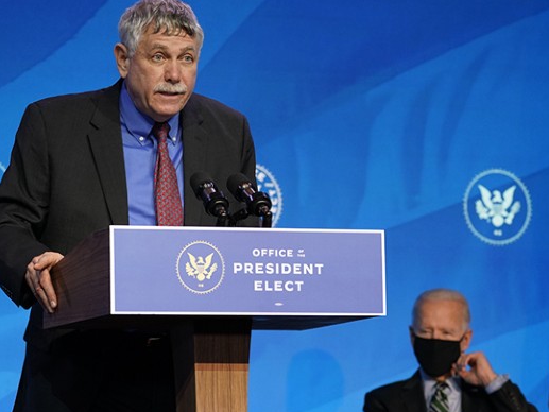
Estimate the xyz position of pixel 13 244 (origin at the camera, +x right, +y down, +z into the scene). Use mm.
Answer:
(-516, 77, 4706)

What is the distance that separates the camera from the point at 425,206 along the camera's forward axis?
10.8m

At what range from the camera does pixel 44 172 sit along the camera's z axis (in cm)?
512

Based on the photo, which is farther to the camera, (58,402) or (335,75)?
(335,75)

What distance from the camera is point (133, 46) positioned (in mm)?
5144

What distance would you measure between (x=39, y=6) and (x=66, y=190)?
5104 mm

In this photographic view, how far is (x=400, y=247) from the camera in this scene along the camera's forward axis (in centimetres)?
1066

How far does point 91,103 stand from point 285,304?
1369 mm

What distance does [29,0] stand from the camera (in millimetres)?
10071

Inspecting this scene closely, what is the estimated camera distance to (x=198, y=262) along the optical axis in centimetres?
401

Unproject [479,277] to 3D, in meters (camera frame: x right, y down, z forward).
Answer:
(0.94, 0.33, 10.88)

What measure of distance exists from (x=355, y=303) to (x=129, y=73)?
4.13 feet

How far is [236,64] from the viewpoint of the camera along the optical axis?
10483 mm

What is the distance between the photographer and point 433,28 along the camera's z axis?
1099 centimetres

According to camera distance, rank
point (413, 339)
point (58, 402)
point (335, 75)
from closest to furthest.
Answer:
point (58, 402), point (413, 339), point (335, 75)

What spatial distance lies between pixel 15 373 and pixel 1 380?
78 mm

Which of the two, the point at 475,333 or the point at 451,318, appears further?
the point at 475,333

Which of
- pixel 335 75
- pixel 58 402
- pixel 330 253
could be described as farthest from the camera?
pixel 335 75

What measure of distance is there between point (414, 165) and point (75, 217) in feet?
19.2

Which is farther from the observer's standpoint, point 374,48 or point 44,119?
point 374,48

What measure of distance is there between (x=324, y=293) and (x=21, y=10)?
20.0ft

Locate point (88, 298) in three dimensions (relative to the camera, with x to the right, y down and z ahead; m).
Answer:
(-0.32, 0.16, 4.05)

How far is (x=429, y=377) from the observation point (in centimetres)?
886
